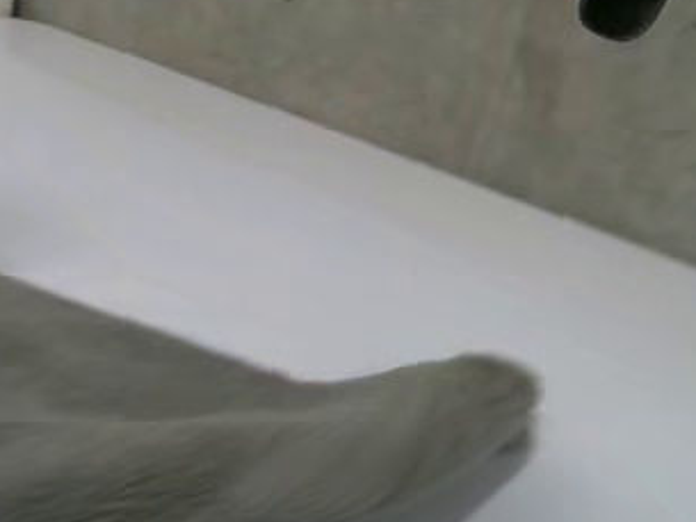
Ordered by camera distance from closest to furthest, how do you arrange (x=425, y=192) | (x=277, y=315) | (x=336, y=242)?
(x=277, y=315)
(x=336, y=242)
(x=425, y=192)

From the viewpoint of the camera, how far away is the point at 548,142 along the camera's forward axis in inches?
27.90

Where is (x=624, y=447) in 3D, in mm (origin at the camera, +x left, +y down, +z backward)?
(-114, 78, -389)

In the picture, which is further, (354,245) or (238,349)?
(354,245)

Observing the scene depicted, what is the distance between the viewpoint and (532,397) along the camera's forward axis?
0.34 metres

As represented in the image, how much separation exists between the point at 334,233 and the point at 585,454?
0.739 ft

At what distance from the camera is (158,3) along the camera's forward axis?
2.883ft

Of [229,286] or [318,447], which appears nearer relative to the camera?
[318,447]

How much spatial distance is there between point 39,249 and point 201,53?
47.9 cm

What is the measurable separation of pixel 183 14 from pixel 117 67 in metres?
0.09

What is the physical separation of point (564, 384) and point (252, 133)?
380 millimetres

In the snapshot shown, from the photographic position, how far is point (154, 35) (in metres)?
0.89

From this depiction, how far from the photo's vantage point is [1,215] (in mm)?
456

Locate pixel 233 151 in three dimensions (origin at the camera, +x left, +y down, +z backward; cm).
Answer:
(8.6, -8.2, -66.9)

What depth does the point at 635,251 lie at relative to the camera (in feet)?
2.21

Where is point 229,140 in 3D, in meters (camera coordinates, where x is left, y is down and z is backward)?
(0.093, -0.095, -0.696)

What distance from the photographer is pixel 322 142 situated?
0.76 metres

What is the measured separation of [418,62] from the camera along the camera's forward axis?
74.9cm

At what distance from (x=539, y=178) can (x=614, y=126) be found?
0.07 metres

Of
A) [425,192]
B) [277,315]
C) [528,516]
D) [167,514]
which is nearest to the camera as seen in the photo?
[167,514]

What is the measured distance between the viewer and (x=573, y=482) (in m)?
0.35

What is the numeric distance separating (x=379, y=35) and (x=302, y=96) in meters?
0.10
